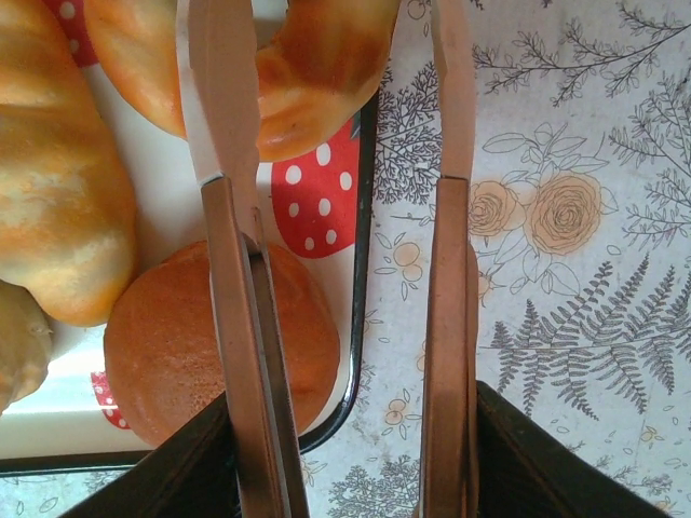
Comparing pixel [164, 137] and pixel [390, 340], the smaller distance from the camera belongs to pixel [164, 137].
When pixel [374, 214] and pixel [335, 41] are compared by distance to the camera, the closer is pixel [335, 41].
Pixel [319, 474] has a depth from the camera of 23.0 centimeters.
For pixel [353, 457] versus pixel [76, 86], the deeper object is pixel [353, 457].
